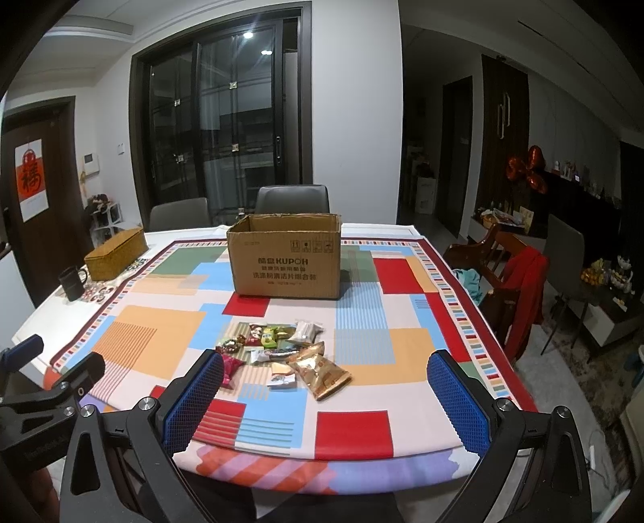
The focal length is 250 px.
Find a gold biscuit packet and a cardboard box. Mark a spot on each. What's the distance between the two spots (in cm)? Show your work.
Gold biscuit packet: pixel (323, 376), depth ≈ 33.2 cm
Cardboard box: pixel (280, 255), depth ≈ 48.0 cm
Difference across the image ≈ 20.2 cm
Depth difference = 48.0 - 33.2 = 14.8 cm
Distance = sqrt(difference across the image^2 + depth difference^2) = sqrt(20.2^2 + 14.8^2) = 25.0 cm
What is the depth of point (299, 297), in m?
0.539
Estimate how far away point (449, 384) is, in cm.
8.5
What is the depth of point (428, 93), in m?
2.847
